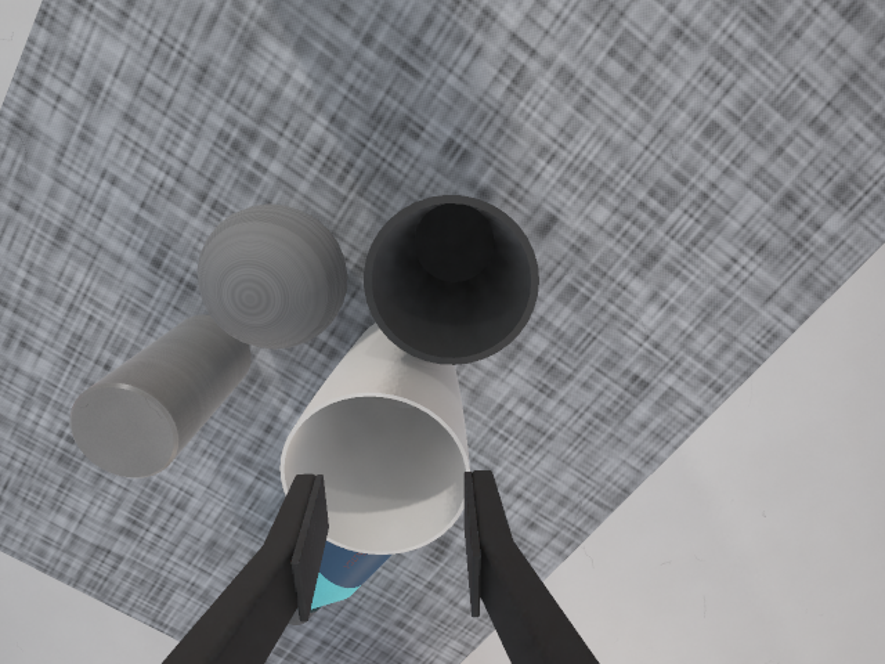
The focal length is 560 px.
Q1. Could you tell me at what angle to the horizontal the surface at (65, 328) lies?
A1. About 0°.

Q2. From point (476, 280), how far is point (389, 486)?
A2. About 10.9 centimetres.

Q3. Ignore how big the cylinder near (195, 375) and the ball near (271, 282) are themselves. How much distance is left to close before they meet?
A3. About 1.8 centimetres.

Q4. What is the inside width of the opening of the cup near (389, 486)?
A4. About 6.9 centimetres.

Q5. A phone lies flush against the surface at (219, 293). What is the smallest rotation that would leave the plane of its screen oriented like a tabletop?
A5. About 26°.

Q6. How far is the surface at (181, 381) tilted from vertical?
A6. About 0°.

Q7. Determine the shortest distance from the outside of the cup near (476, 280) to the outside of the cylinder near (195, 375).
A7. About 9.3 centimetres.

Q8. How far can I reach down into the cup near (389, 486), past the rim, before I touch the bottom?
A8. About 10.5 centimetres.

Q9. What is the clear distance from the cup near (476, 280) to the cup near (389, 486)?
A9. About 0.6 centimetres.

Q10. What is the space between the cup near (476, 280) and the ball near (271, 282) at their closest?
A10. About 2.3 centimetres.

